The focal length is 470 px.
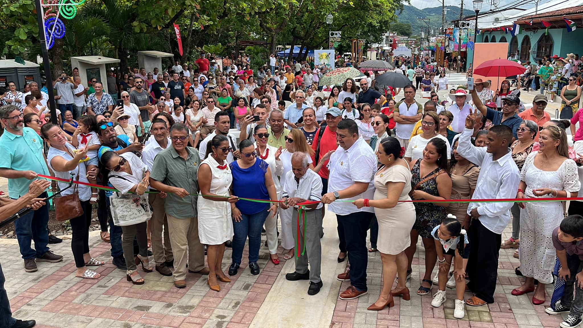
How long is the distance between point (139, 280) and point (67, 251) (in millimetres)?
1665

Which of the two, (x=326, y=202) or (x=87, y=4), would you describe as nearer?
(x=326, y=202)

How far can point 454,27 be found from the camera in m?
47.9

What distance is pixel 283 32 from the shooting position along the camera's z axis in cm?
3734

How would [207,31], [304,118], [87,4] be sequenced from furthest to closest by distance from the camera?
[207,31]
[87,4]
[304,118]

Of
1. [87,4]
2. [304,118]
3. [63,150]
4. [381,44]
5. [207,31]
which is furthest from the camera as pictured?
[381,44]

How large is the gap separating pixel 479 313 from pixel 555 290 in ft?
2.55

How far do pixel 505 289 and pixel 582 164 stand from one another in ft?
5.07

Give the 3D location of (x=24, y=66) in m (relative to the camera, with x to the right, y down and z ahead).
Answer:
(-7.79, -2.84, 13.84)

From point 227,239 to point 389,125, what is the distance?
4815mm

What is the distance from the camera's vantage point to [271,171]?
5680mm

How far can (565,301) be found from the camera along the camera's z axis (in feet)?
15.0

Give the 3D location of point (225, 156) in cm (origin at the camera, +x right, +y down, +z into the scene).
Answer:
(-72, -8, 519)

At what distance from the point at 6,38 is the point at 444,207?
13792 millimetres

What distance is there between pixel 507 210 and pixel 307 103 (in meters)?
8.28

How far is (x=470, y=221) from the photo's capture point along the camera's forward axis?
193 inches

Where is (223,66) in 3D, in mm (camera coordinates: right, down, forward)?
(-3877, -5584, 27078)

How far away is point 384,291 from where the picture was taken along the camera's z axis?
4.79 m

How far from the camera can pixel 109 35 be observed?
16234 millimetres

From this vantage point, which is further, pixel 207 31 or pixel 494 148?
pixel 207 31

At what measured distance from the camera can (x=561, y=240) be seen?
14.0 feet

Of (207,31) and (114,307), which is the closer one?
(114,307)

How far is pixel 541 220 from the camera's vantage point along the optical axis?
470cm
